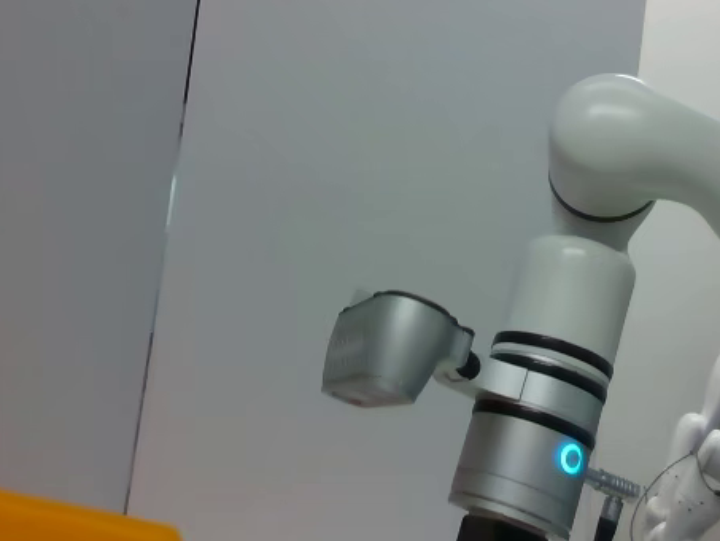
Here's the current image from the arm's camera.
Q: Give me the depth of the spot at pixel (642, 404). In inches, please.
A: Approx. 97.5 inches.
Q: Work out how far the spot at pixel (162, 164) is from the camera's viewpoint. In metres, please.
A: Approx. 0.874 metres.
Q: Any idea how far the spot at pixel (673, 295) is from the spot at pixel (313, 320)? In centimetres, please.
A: Approx. 181.1 centimetres.
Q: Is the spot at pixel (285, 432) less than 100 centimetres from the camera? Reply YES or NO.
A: YES.
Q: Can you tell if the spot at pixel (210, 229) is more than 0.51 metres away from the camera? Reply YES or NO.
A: YES.
